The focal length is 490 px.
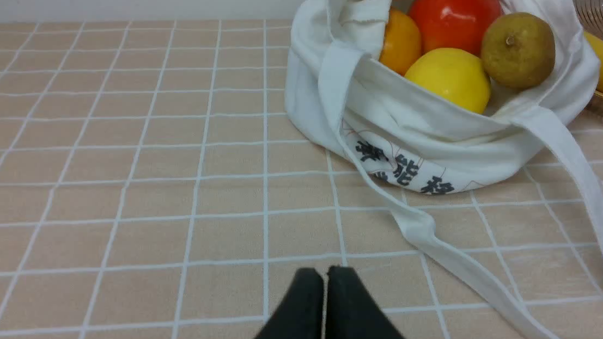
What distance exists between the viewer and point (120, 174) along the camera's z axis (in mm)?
363

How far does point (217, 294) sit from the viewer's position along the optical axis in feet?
0.935

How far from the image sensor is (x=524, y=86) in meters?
0.342

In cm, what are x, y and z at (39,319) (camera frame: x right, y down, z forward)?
(-14.3, 8.2, 27.3)

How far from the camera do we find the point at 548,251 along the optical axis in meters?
0.311

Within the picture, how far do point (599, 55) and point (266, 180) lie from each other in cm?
30.1

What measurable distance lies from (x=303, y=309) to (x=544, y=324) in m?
0.233

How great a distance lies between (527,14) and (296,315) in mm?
322

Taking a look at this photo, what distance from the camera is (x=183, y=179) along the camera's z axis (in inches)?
14.15

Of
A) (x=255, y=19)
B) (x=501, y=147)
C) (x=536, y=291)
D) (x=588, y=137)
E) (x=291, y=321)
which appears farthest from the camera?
(x=255, y=19)

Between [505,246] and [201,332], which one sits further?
[505,246]

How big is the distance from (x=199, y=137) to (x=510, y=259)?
0.808ft

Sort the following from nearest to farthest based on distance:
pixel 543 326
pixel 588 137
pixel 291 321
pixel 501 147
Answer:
pixel 291 321
pixel 543 326
pixel 501 147
pixel 588 137

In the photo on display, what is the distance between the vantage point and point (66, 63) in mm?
485

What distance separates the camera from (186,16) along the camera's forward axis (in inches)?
21.91

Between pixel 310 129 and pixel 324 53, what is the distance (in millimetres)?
69

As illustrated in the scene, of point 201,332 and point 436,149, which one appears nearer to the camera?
point 201,332

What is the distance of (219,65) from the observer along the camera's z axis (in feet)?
1.596

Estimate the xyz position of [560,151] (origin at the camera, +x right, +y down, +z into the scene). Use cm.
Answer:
(15.1, -1.0, 28.4)

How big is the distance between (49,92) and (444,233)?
0.358m

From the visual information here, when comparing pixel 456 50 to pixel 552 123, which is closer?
pixel 552 123

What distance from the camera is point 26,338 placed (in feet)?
0.867

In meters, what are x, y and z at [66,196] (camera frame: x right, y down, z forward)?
(-0.162, 0.019, 0.346)
